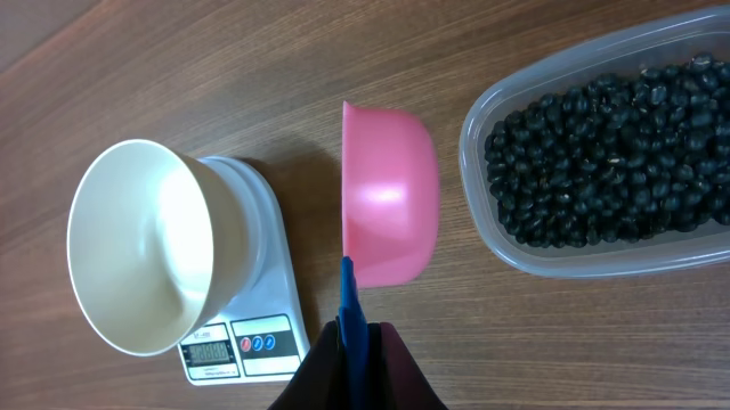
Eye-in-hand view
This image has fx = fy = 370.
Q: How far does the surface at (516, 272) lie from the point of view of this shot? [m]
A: 0.272 m
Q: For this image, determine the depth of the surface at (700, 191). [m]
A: 0.186 m
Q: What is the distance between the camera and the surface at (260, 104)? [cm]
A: 36.4 cm
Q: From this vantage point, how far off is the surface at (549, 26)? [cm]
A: 26.3 cm
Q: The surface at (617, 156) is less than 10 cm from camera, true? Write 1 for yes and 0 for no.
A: 0
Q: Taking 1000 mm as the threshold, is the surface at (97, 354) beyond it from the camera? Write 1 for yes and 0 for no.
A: 0
